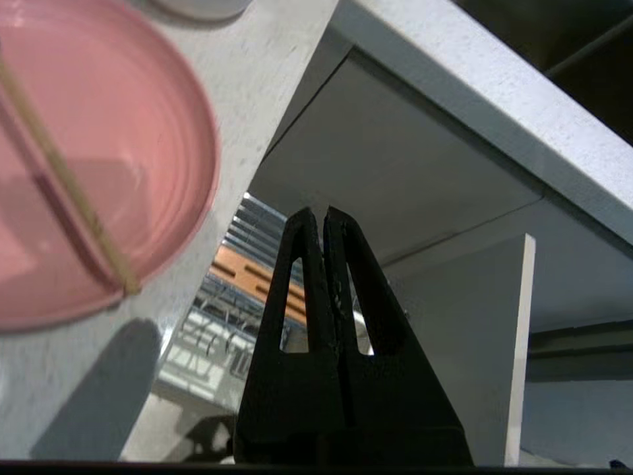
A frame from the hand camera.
1. The spot at (x=415, y=313) vs the spot at (x=40, y=220): is the first one nearer the camera?
No.
2. By what amount is the spot at (x=169, y=204) deeper than the spot at (x=34, y=293)?
0.055 m.
3. Range to the pink plate at (x=20, y=171)?
0.244 m.
4. Estimate the distance that separates the spot at (x=80, y=244) and the spot at (x=60, y=198).
0.032 m.
5. Is the spot at (x=80, y=244) more distant from the camera than 0.12 m?
Yes.
6. What's the z-distance of the spot at (x=60, y=198) from the camera?
0.251 m.
7. How far is the spot at (x=40, y=220) located from the pink plate at (x=20, y=171)?
0.033 m.
